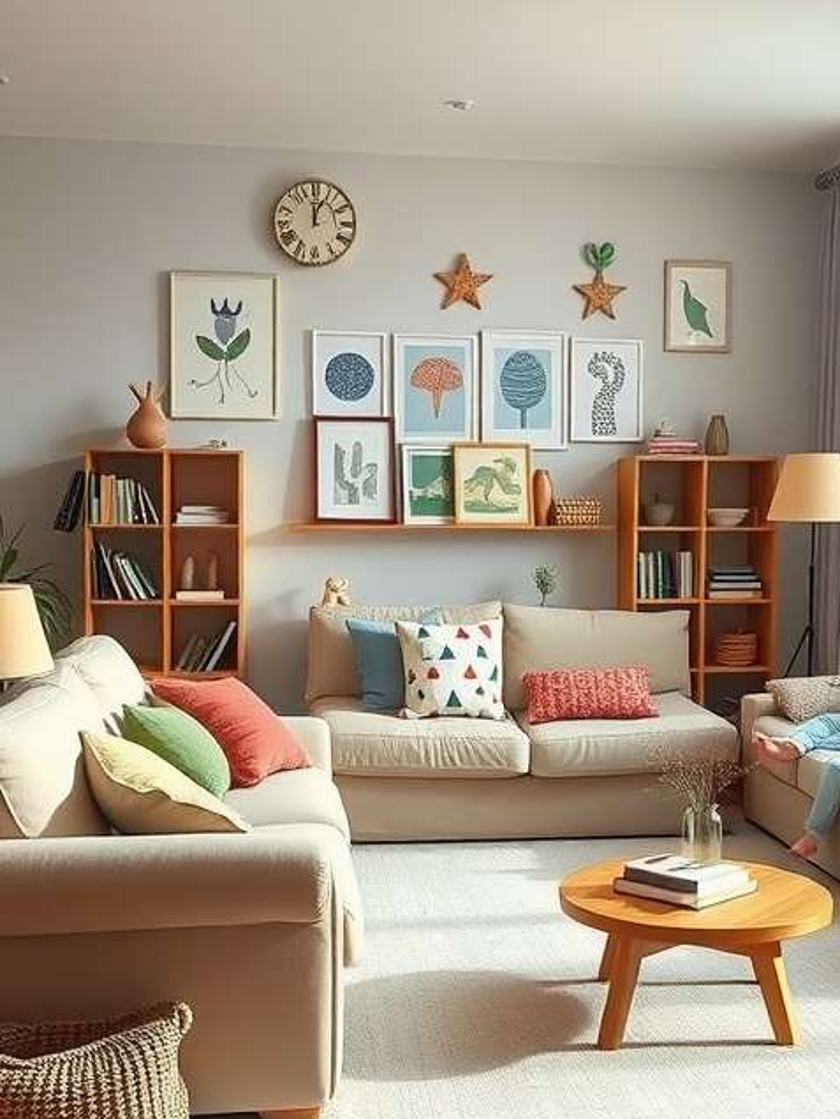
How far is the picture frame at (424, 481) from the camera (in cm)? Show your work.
Edge pixels: (425, 446), (427, 526)
Actual span ≈ 35.4 cm
Apparent span = √((427 - 425)² + (526 - 446)²) = 80 px
Focal length ≈ 1570 px
Distance = focal length · actual span / apparent span = 1570 · 35.4 / 80 = 694.7 cm
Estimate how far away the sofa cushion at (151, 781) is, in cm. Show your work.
Edge pixels: (85, 732), (237, 833)
Actual span ≈ 40.6 cm
Apparent span = √((237 - 85)² + (833 - 732)²) = 182 px
Distance = focal length · actual span / apparent span = 1570 · 40.6 / 182 = 350.2 cm
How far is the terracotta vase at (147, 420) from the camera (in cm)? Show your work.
Edge pixels: (148, 381), (147, 450)
Actual span ≈ 28.6 cm
Apparent span = √((148 - 147)² + (450 - 381)²) = 69 px
Distance = focal length · actual span / apparent span = 1570 · 28.6 / 69 = 650.8 cm
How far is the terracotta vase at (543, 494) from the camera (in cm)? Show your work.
Edge pixels: (541, 469), (543, 527)
Actual span ≈ 26.0 cm
Apparent span = √((543 - 541)² + (527 - 469)²) = 58 px
Distance = focal length · actual span / apparent span = 1570 · 26.0 / 58 = 703.8 cm
